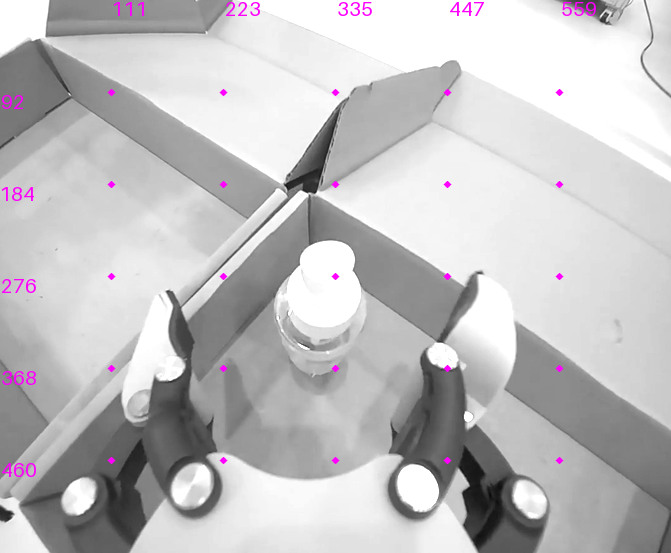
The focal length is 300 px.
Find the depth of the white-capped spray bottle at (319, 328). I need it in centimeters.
10.4
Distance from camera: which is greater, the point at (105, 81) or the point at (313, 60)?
point at (313, 60)
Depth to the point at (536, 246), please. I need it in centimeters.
21.1
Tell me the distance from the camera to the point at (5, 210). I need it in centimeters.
24.0
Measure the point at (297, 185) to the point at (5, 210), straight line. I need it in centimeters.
28.1
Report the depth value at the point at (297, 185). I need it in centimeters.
18.7
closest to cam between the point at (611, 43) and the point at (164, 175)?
point at (164, 175)
